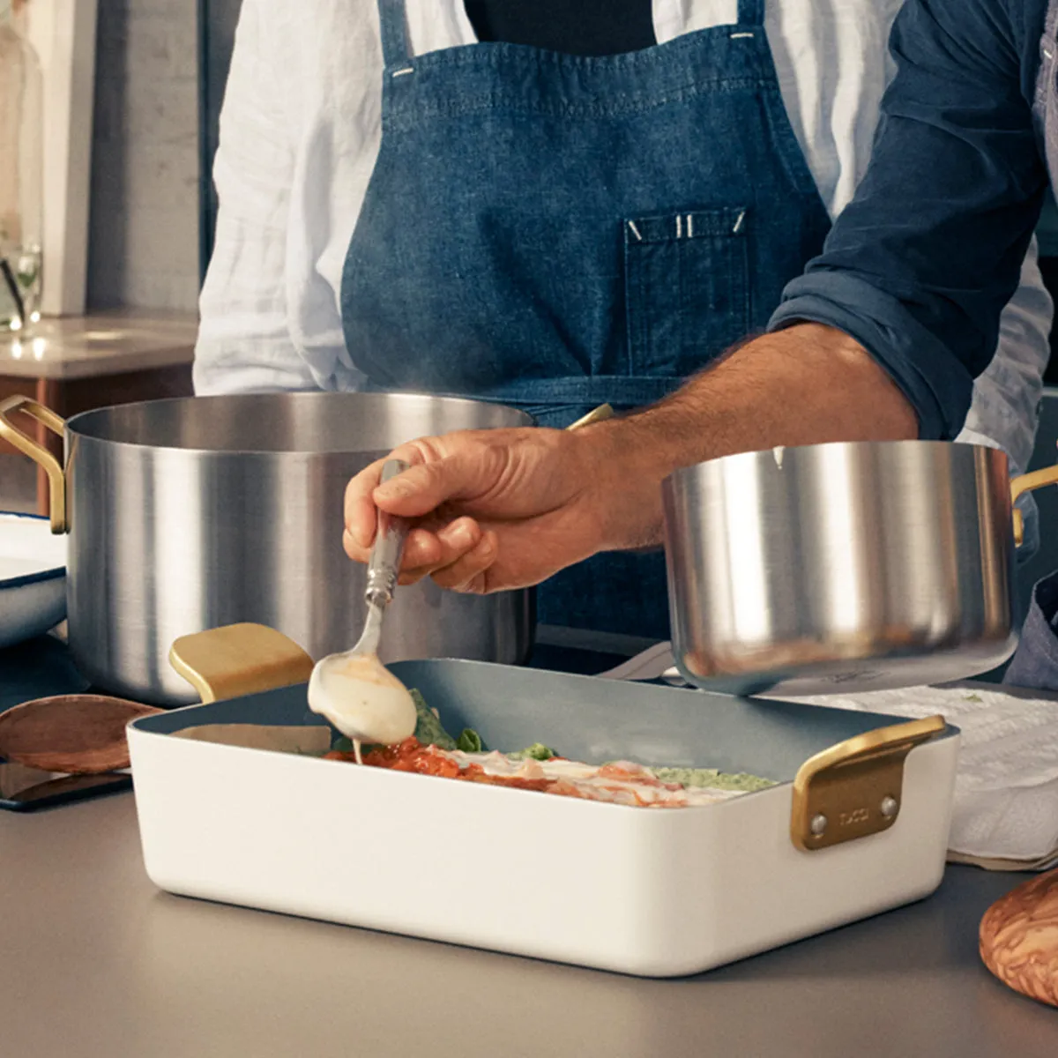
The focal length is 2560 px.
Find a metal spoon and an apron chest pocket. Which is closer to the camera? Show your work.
Metal spoon: at (360, 666), depth ≈ 136.6 cm
Apron chest pocket: at (686, 289), depth ≈ 218.7 cm
Depths: 136.6 < 218.7
Answer: metal spoon
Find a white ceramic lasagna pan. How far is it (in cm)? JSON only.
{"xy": [560, 838], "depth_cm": 120.6}
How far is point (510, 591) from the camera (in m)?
1.638
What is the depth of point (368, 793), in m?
1.240
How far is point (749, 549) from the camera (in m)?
1.278
